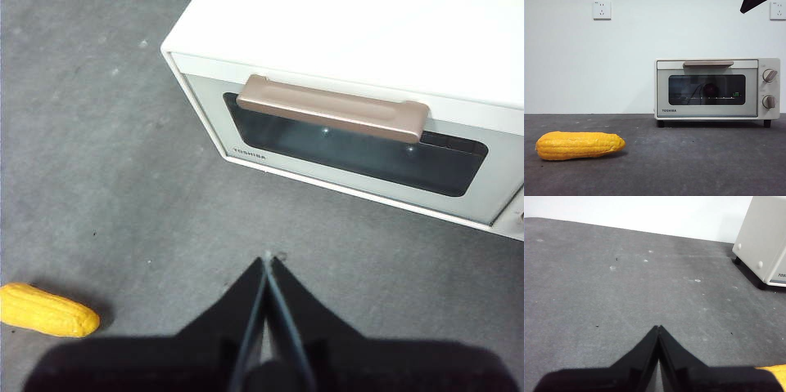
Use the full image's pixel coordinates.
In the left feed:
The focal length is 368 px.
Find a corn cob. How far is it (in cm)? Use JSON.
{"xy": [44, 310], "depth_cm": 39.1}
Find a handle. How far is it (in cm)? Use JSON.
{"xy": [331, 108], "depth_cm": 25.3}
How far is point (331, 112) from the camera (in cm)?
25.1
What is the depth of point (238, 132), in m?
0.385
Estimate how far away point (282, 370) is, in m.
0.093
